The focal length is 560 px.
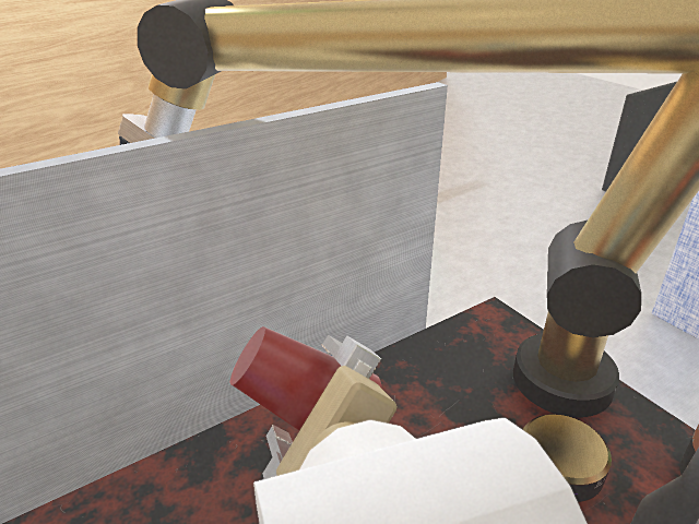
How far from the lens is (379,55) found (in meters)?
0.54

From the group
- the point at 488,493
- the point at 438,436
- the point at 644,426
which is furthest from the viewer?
the point at 644,426

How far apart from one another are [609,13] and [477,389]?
41.4cm

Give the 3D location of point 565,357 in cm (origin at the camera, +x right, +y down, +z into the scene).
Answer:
(23.6, 10.4, 61.3)

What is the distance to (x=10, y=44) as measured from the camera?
217.9 centimetres

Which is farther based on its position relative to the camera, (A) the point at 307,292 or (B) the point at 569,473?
(A) the point at 307,292

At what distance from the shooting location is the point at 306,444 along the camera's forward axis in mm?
365

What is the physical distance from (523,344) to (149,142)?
0.49 meters

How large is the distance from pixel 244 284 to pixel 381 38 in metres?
0.37

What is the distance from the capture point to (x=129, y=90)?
2652 mm

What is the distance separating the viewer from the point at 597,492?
0.54 metres

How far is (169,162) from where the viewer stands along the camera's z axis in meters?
0.61

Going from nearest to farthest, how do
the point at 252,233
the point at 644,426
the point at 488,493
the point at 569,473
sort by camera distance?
the point at 488,493
the point at 569,473
the point at 644,426
the point at 252,233

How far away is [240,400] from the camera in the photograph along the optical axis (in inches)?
33.06

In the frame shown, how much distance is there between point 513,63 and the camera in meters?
0.50

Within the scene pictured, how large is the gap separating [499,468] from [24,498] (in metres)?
0.70

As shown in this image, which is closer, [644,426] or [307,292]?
[644,426]

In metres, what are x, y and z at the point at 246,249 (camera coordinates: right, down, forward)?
(-0.133, -0.016, 0.722)

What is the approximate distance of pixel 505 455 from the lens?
0.23 meters

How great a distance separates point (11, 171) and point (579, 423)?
2.014 ft

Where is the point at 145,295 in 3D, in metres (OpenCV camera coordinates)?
(-0.243, 0.040, 0.670)

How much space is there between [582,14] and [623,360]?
1.80 meters
